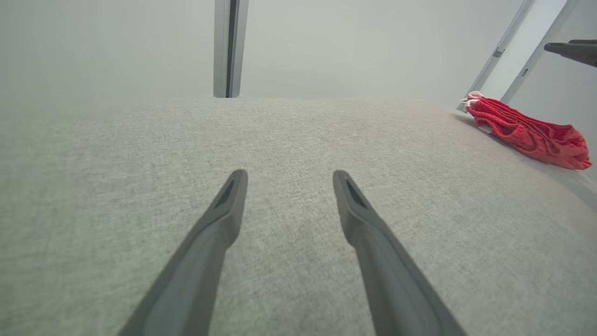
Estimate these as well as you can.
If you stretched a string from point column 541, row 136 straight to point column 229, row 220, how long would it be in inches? 16.4 in
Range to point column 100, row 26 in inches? 14.5 in
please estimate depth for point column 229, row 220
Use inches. 3.1 in
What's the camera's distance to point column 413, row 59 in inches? 29.3 in
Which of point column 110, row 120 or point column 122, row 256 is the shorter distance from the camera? Point column 122, row 256
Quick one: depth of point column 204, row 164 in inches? 5.8 in
